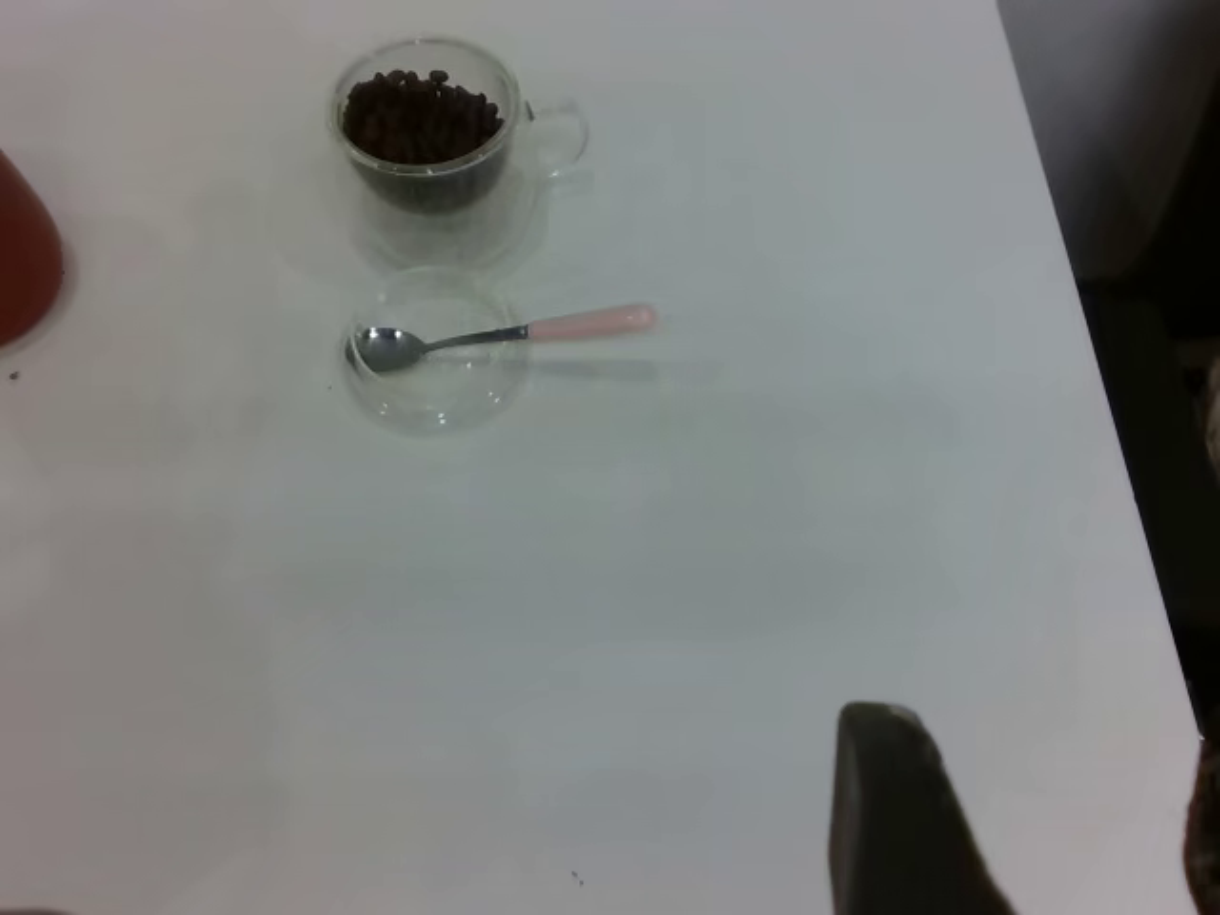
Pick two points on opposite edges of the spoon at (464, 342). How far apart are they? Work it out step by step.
Physical span ~ 14.0 cm
Edge pixels: (357, 351), (650, 327)
Span in pixels = sqrt((650 - 357)**2 + (351 - 327)**2) = 294 px
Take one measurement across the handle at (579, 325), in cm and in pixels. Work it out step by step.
Physical span ~ 6.3 cm
Edge pixels: (528, 332), (656, 315)
Span in pixels = sqrt((656 - 528)**2 + (332 - 315)**2) = 129 px
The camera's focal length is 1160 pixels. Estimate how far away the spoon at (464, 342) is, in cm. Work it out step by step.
Depth = focal length * physical span / span in pixels = 1160 * 14.0 / 294 = 55.2 cm
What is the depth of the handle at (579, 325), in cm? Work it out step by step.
Depth = focal length * physical span / span in pixels = 1160 * 6.3 / 129 = 56.7 cm
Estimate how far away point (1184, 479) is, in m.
0.866
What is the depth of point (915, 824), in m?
0.098
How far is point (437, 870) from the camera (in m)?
0.445
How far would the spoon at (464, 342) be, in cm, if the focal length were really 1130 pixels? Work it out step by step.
Depth = focal length * physical span / span in pixels = 1130 * 14.0 / 294 = 53.8 cm
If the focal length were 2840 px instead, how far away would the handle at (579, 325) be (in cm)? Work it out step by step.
Depth = focal length * physical span / span in pixels = 2840 * 6.3 / 129 = 138.7 cm
